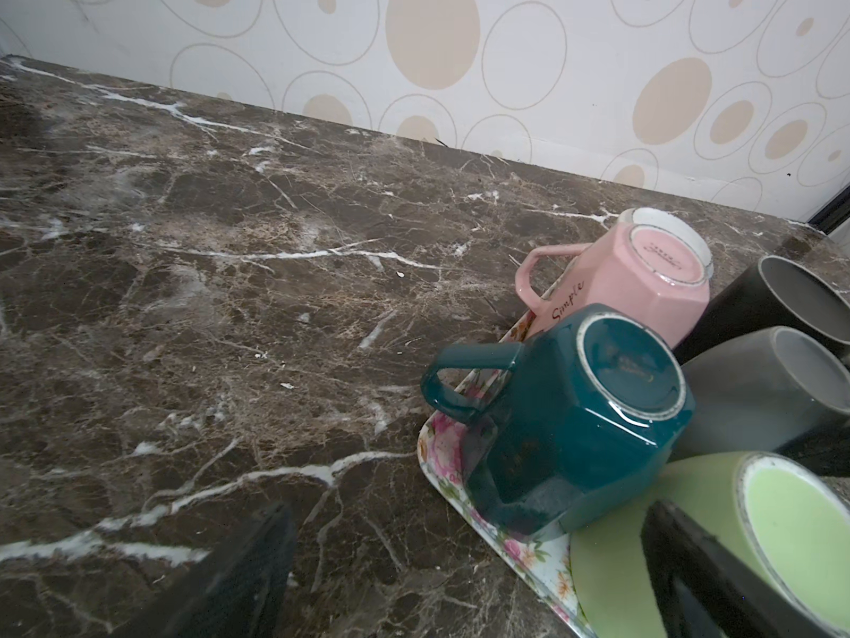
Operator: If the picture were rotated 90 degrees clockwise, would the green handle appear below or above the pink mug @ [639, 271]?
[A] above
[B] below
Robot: A
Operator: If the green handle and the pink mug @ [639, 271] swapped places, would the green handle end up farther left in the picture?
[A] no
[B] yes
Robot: A
